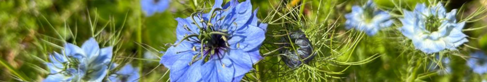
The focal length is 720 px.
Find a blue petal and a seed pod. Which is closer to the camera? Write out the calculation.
Blue petal: pixel (247, 38), depth ≈ 28.9 cm
Seed pod: pixel (300, 50), depth ≈ 32.1 cm
Compare the depths: 28.9 < 32.1
Closer to the camera: blue petal
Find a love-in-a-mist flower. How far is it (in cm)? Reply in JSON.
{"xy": [433, 28], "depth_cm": 40.9}
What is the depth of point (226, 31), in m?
0.300
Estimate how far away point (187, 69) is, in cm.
29.8
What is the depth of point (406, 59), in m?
0.442
